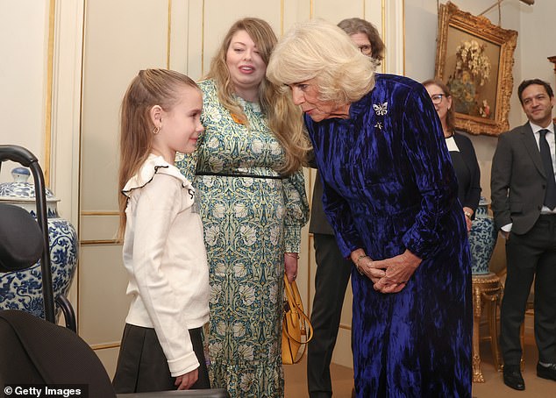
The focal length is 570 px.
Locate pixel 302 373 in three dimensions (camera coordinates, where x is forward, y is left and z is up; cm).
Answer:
(402, -17, -124)

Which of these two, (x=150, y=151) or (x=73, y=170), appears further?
(x=73, y=170)

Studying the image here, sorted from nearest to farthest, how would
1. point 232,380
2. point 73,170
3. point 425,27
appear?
point 232,380 → point 73,170 → point 425,27

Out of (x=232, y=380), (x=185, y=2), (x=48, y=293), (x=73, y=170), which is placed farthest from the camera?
(x=185, y=2)

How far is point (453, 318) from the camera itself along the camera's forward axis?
1.81 meters

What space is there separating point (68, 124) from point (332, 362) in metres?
2.59

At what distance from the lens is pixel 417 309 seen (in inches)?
71.1

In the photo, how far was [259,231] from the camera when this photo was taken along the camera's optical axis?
2426 millimetres

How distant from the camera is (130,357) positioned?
1562 millimetres

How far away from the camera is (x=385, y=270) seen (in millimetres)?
1867

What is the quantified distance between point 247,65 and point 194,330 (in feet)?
4.33

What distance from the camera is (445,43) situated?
459cm

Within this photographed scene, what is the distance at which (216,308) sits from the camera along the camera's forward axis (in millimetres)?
2369

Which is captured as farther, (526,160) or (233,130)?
(526,160)

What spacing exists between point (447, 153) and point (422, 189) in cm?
14

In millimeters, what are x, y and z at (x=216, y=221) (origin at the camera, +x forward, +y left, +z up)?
(2377, 260, -94)

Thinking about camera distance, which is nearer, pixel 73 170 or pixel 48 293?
pixel 48 293

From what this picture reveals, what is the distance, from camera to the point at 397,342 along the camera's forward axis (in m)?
1.80

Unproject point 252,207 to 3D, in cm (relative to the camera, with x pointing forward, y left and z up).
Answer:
(241, 11, -4)

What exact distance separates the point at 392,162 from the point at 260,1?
2785mm

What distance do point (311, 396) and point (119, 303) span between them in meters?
1.25

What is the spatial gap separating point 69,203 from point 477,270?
113 inches

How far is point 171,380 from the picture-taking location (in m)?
1.53
